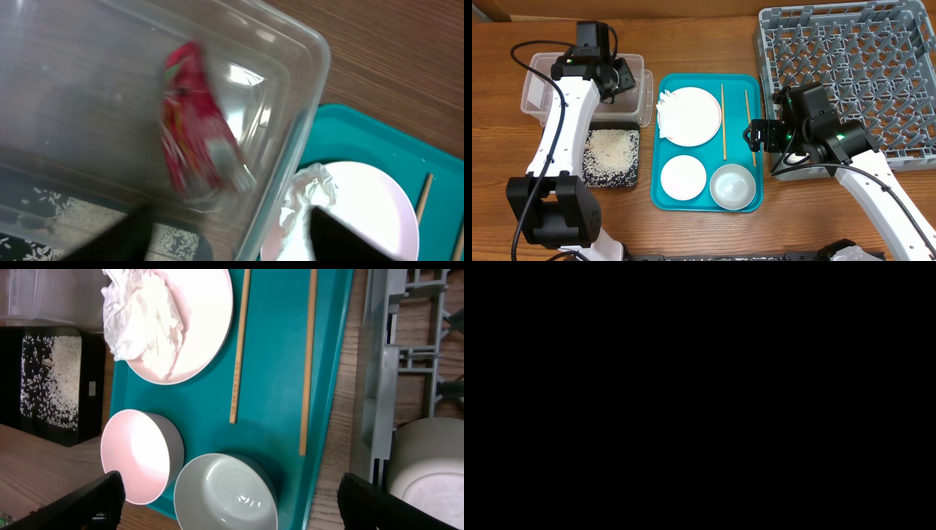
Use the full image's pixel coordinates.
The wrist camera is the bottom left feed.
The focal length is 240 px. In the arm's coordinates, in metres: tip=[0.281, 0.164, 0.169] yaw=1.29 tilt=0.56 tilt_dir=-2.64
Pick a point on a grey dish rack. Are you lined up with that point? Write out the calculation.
Grey dish rack: at (392, 363)
Going straight down, the gripper lands at: (295, 424)
Offset right in the picture ≈ 0.069 m
Offset up in the picture ≈ 0.053 m
Picture right, in the arm's axes = (cos(yaw), sin(yaw)) = (cos(1.29), sin(1.29)) = (0.277, 0.961)
Picture up, in the arm's axes = (-sin(yaw), cos(yaw)) = (-0.961, 0.277)
Move = offset right × picture right + offset up × picture up = 0.069 × (0.277, 0.961) + 0.053 × (-0.961, 0.277) = (-0.032, 0.081) m
New position = tip + move = (0.281, 0.164) + (-0.032, 0.081) = (0.249, 0.245) m
Length of the move = √((-0.032)² + 0.081²) = 0.087 m
Lined up (within 0.02 m)? 0.087 ≥ 0.02, so no
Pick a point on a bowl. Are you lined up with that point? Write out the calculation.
Bowl: at (225, 494)
Going straight down, the gripper lands at: (295, 424)
Offset right in the picture ≈ -0.081 m
Offset up in the picture ≈ -0.091 m
Picture right, in the arm's axes = (cos(yaw), sin(yaw)) = (cos(1.29), sin(1.29)) = (0.277, 0.961)
Picture up, in the arm's axes = (-sin(yaw), cos(yaw)) = (-0.961, 0.277)
Move = offset right × picture right + offset up × picture up = -0.081 × (0.277, 0.961) + (-0.091) × (-0.961, 0.277) = (0.065, -0.103) m
New position = tip + move = (0.281, 0.164) + (0.065, -0.103) = (0.346, 0.061) m
Length of the move = √(0.065² + (-0.103)²) = 0.122 m
Lined up (within 0.02 m)? 0.122 ≥ 0.02, so no
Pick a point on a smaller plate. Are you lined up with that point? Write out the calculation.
Smaller plate: at (206, 319)
Going straight down, the gripper lands at: (295, 424)
Offset right in the picture ≈ -0.110 m
Offset up in the picture ≈ 0.123 m
Picture right, in the arm's axes = (cos(yaw), sin(yaw)) = (cos(1.29), sin(1.29)) = (0.277, 0.961)
Picture up, in the arm's axes = (-sin(yaw), cos(yaw)) = (-0.961, 0.277)
Move = offset right × picture right + offset up × picture up = -0.110 × (0.277, 0.961) + 0.123 × (-0.961, 0.277) = (-0.149, -0.072) m
New position = tip + move = (0.281, 0.164) + (-0.149, -0.072) = (0.132, 0.092) m
Length of the move = √((-0.149)² + (-0.072)²) = 0.165 m
Lined up (within 0.02 m)? 0.165 ≥ 0.02, so no
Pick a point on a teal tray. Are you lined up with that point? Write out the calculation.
Teal tray: at (275, 363)
Going straight down, the gripper lands at: (295, 424)
Offset right in the picture ≈ -0.022 m
Offset up in the picture ≈ 0.066 m
Picture right, in the arm's axes = (cos(yaw), sin(yaw)) = (cos(1.29), sin(1.29)) = (0.277, 0.961)
Picture up, in the arm's axes = (-sin(yaw), cos(yaw)) = (-0.961, 0.277)
Move = offset right × picture right + offset up × picture up = -0.022 × (0.277, 0.961) + 0.066 × (-0.961, 0.277) = (-0.070, -0.003) m
New position = tip + move = (0.281, 0.164) + (-0.070, -0.003) = (0.211, 0.161) m
Length of the move = √((-0.070)² + (-0.003)²) = 0.070 m
Lined up (within 0.02 m)? 0.070 ≥ 0.02, so no
